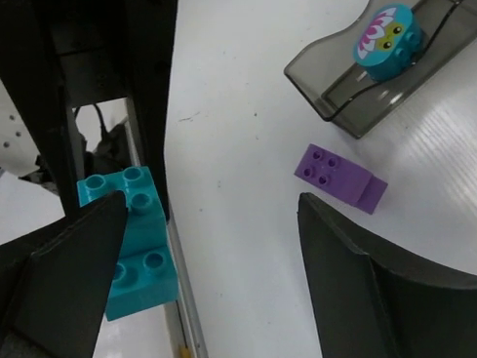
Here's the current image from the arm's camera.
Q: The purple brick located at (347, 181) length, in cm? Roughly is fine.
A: About 8 cm, I think.
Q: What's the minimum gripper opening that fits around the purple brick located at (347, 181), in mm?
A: About 31 mm across.
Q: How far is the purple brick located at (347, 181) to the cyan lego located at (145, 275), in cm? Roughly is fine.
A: It comes to 20 cm.
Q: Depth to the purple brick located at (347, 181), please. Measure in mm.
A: Depth: 305 mm.
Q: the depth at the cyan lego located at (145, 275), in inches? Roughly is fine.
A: The cyan lego located at (145, 275) sits about 6 in away.
